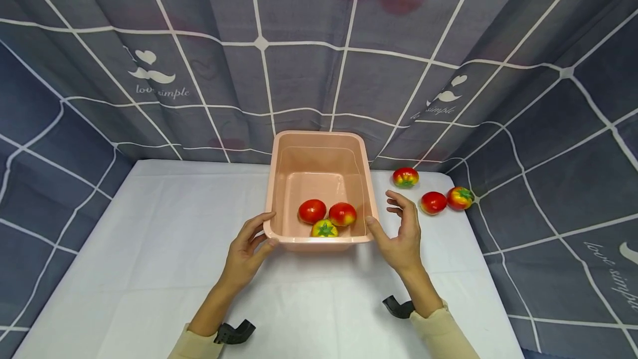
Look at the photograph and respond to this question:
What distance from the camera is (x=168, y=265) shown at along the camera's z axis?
0.542 metres

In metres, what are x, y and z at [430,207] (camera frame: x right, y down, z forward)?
(0.310, 0.090, 0.657)

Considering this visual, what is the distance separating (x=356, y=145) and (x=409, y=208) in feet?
0.839

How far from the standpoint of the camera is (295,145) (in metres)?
0.622

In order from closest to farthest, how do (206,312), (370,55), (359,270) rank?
(206,312)
(370,55)
(359,270)

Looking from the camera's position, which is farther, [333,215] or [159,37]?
[333,215]

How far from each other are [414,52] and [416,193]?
1.476 ft

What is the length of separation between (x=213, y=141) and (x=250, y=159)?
119 mm

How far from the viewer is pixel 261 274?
541mm

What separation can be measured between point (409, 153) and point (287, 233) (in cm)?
43.2

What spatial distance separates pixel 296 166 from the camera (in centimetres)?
68.8

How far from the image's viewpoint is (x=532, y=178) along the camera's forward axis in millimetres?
493

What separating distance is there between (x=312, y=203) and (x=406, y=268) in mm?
277

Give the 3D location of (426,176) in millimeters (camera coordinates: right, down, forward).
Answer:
(351, -10, 770)

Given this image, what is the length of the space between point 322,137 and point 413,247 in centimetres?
35.9

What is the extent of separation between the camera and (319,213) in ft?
1.975

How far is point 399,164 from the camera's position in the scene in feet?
2.407

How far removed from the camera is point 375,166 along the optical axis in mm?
717

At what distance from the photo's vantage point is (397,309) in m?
0.443

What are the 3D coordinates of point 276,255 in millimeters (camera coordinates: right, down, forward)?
(-111, 207, 563)

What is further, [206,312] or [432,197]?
[432,197]

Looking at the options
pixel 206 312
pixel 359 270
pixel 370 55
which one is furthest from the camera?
pixel 359 270
